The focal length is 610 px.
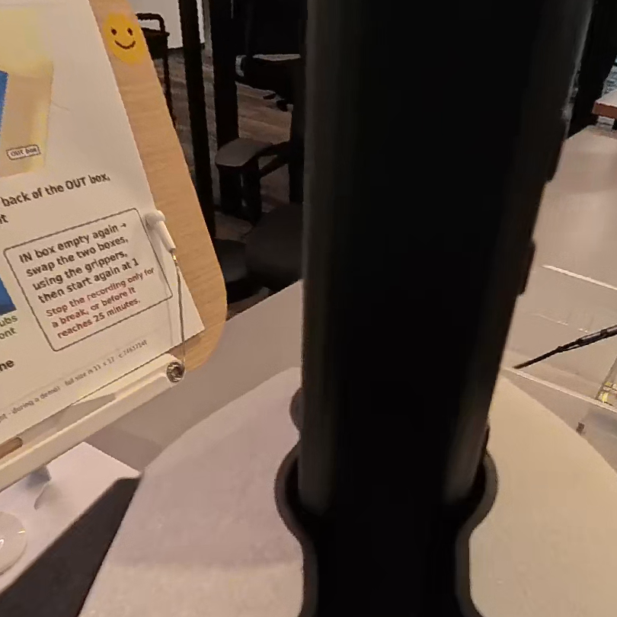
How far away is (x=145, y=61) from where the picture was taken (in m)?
0.394

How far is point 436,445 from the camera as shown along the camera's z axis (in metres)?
0.075

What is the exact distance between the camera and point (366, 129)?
6.4 cm

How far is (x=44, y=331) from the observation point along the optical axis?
33.0 cm

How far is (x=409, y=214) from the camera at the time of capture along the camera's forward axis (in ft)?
0.216

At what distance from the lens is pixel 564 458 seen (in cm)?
9.2

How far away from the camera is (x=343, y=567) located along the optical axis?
8.4cm

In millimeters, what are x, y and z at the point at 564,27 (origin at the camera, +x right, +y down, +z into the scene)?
(24, -25, 58)

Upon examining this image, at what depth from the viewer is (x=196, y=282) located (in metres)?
0.413

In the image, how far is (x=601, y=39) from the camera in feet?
10.174
